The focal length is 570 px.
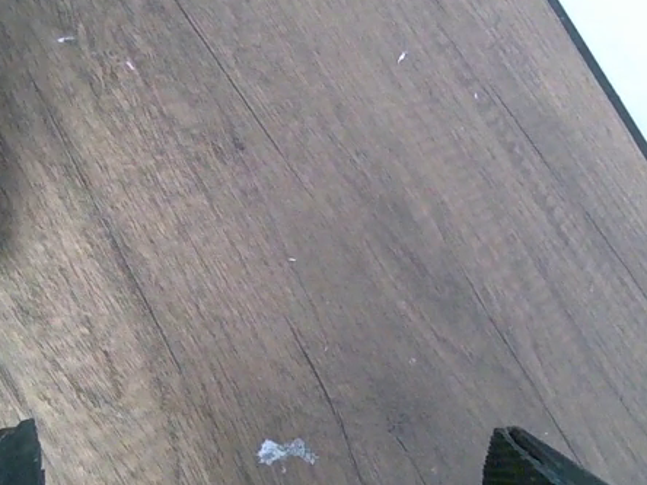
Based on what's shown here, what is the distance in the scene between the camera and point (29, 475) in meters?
0.086

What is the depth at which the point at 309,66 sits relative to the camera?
0.254 metres

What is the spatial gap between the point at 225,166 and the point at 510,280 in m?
0.144

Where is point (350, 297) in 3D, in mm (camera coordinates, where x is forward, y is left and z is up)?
(229, -10, -22)

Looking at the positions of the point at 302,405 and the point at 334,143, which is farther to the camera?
the point at 334,143

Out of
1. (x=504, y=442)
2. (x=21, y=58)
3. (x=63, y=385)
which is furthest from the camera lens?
(x=21, y=58)

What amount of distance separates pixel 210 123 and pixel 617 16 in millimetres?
287

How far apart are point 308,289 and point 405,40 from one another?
5.63 inches

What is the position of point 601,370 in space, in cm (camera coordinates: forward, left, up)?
(28.4, -13.4, -6.2)

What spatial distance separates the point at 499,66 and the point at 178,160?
19.2 centimetres

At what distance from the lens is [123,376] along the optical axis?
0.179 metres

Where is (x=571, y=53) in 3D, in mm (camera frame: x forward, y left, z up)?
(350, -146, 112)

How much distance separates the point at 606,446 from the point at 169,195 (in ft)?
0.750

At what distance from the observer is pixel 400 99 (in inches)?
10.75

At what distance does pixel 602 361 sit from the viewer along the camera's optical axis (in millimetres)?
286

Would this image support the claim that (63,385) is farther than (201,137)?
No

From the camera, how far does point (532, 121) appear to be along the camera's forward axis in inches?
12.37

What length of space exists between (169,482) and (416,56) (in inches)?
8.78

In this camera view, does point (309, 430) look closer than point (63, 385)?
No

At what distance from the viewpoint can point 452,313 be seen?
0.823ft

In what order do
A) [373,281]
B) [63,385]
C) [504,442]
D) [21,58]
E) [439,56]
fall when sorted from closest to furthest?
[504,442] < [63,385] < [21,58] < [373,281] < [439,56]

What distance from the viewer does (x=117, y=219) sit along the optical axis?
19.3cm

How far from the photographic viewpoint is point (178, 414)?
18.4 cm
